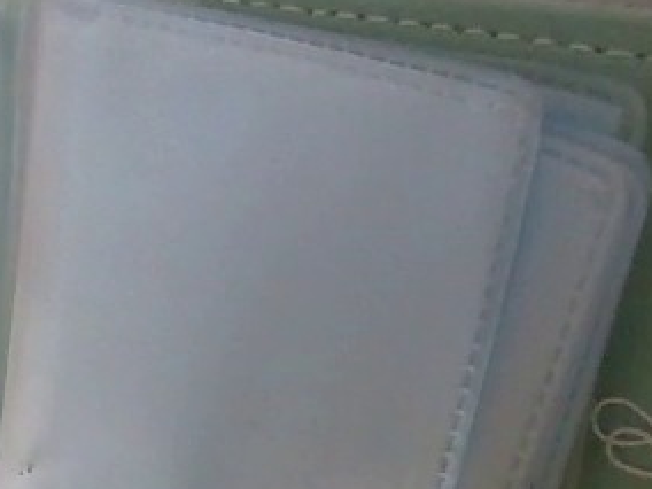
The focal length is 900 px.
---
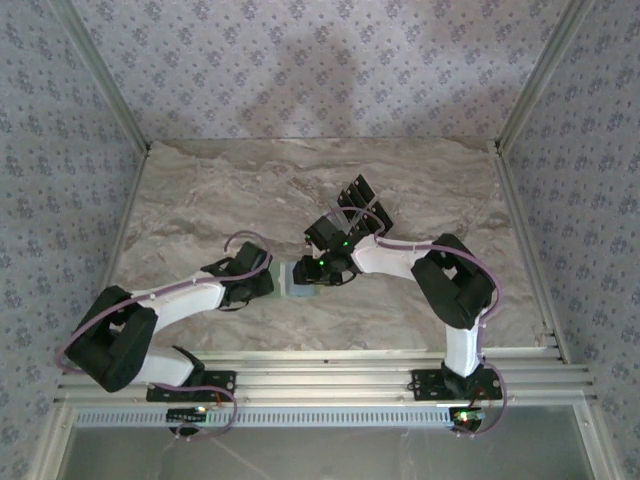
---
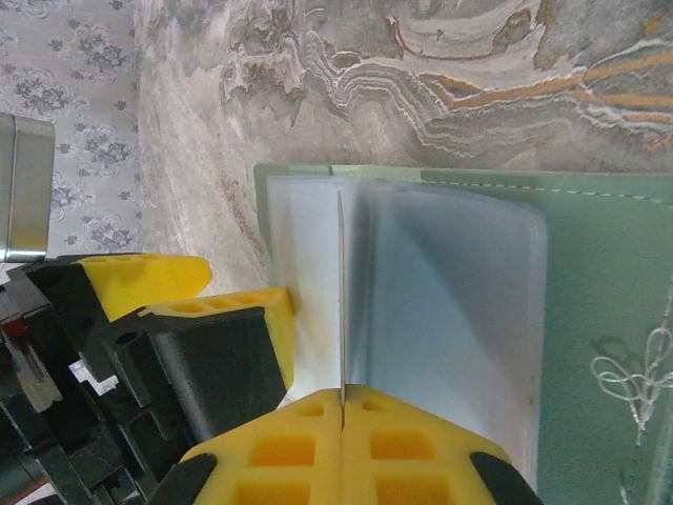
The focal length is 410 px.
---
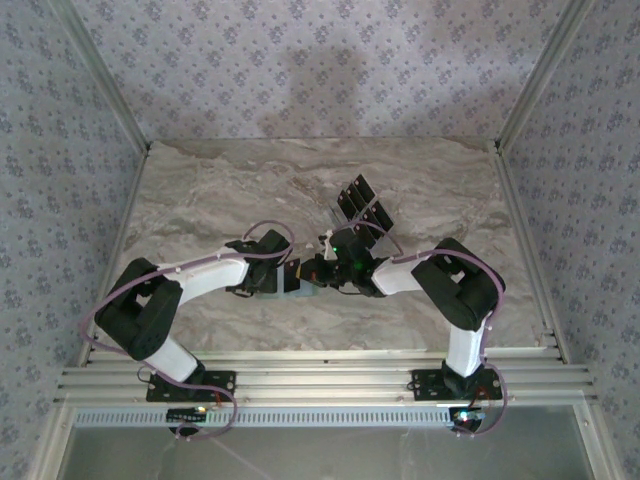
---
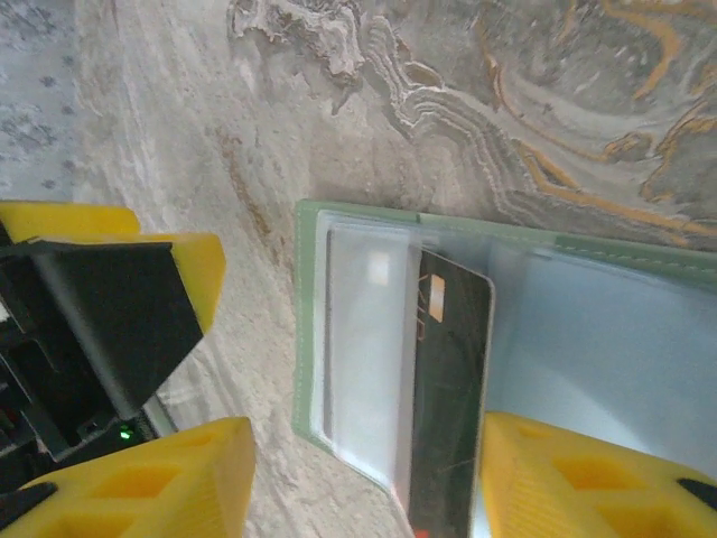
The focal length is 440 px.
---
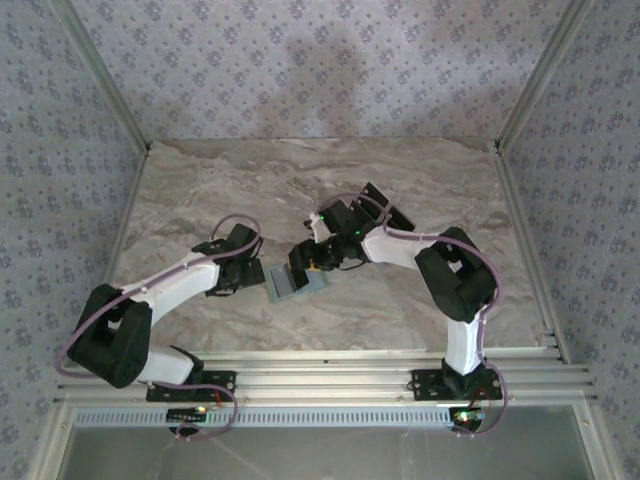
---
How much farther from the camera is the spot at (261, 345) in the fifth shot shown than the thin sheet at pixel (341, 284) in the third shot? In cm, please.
8.1 centimeters.
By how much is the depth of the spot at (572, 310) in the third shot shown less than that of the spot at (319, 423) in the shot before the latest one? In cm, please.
11.1 centimeters.
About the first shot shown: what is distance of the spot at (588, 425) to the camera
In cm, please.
8.9 centimeters.
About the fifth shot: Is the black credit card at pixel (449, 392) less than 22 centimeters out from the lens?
Yes.
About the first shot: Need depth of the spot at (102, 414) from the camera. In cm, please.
9.7 centimeters.
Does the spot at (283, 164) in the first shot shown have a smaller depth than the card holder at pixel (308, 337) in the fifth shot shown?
Yes.
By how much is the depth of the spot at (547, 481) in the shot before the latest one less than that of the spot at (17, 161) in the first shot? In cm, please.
4.6 centimeters.
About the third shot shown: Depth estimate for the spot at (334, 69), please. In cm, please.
14.8 centimeters.
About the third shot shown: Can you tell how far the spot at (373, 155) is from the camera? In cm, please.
13.3 centimeters.
